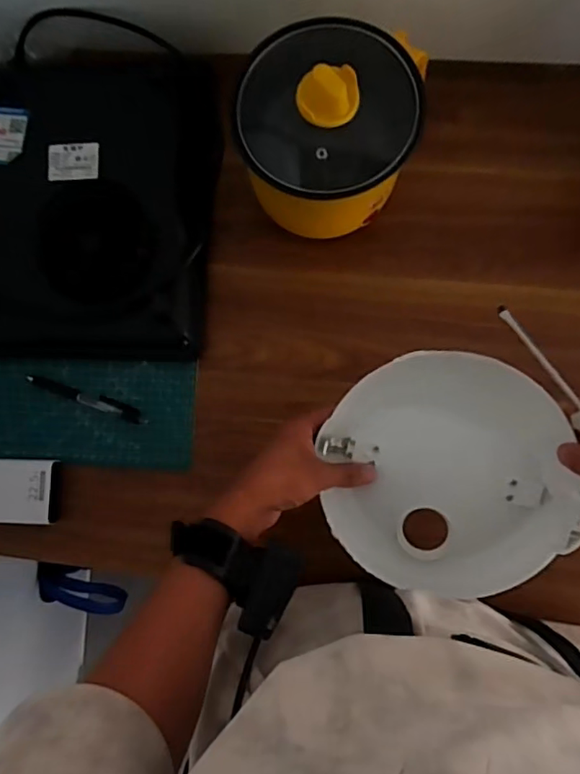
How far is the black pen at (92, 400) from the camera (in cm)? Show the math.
Edge pixels: (26, 376), (143, 419)
Physical size across the view ≈ 13.8 cm
Size in pixels = sqrt((143 - 26)^2 + (419 - 376)^2) = 125 px
Focal length ≈ 550 px
Depth = focal length * physical size / size in pixels = 550 * 13.8 / 125 = 60.7 cm
